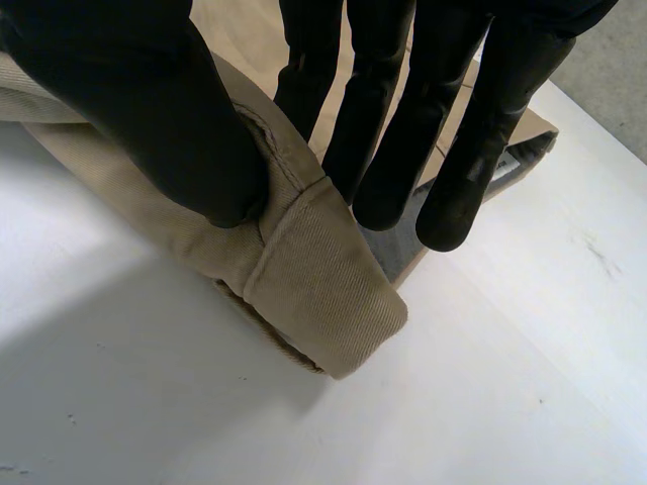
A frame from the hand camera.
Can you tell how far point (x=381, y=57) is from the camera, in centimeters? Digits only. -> 12.6
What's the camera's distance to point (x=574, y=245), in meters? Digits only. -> 0.320
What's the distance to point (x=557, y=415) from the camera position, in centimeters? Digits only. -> 20.2
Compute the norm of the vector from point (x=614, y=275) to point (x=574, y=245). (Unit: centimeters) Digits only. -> 4.2
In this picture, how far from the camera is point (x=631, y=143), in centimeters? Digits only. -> 59.6
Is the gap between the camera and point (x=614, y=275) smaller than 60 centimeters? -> Yes.
